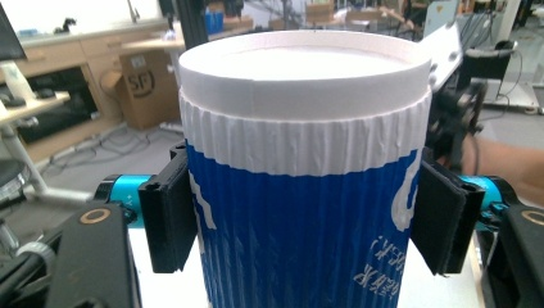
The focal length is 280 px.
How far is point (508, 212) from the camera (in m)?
0.065
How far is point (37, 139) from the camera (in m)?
2.112
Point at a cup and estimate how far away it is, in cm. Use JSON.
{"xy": [302, 193], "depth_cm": 5.9}
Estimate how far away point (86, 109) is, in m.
2.433
